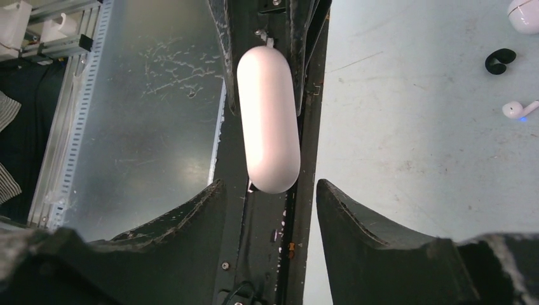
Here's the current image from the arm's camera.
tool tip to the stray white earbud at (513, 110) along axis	12.3 centimeters
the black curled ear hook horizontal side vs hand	Right
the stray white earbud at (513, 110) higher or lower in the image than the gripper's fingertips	Higher
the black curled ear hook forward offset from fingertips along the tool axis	17.9 centimeters
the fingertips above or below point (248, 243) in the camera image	Above
